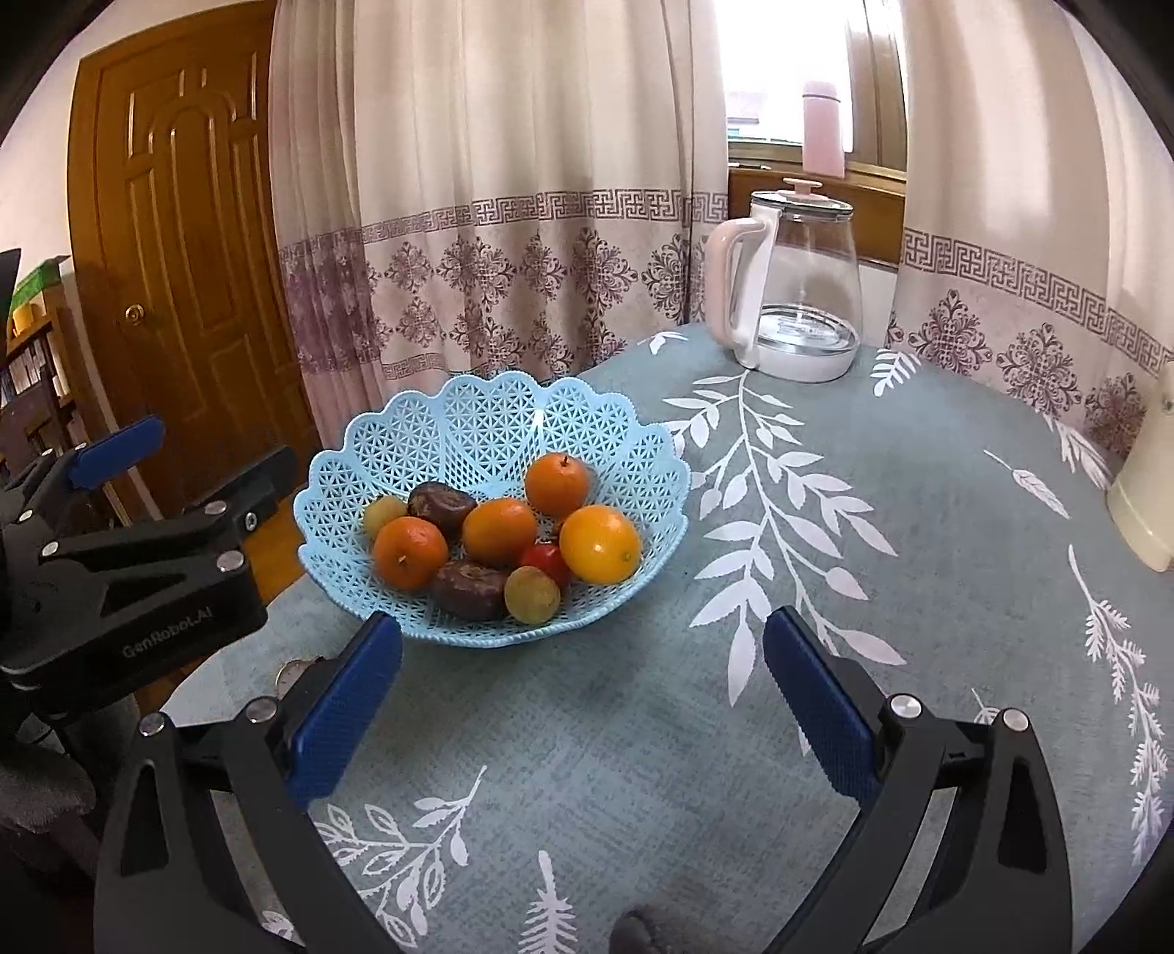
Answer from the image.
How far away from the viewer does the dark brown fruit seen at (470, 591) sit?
Looks like 0.202 metres.

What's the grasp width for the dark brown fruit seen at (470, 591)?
Maybe 0.036 metres.

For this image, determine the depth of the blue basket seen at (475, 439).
Looks like 0.317 metres.

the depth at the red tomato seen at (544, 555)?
Somewhere near 0.228 metres.

